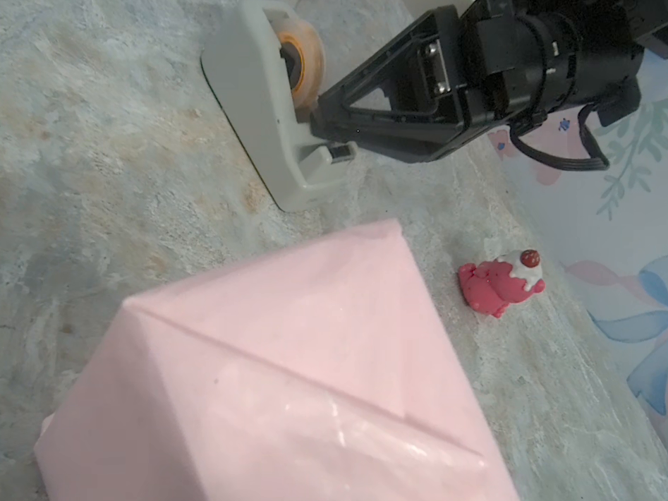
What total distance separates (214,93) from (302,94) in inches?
2.36

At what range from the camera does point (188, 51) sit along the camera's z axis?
0.310 meters

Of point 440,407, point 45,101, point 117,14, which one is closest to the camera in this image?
point 440,407

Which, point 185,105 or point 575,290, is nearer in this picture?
point 185,105

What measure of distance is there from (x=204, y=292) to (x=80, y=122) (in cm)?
19.1

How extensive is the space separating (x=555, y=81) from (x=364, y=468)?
0.246 m

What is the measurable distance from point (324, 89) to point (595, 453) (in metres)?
0.379

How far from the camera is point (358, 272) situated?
11.8cm

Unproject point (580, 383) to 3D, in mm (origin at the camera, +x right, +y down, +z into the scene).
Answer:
(231, 121, 475)

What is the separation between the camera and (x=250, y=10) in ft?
0.952

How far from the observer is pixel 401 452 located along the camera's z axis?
0.099 meters

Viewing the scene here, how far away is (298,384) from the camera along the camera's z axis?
9.1 cm

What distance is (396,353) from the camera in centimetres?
11.4

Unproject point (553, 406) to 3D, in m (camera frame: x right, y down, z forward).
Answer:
(0.186, 0.128, 0.426)

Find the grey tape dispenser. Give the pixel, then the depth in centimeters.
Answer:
(260,85), 28.9 centimeters

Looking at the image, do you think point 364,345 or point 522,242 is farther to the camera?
point 522,242

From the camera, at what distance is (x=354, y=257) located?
4.71 inches

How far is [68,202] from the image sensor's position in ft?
0.690
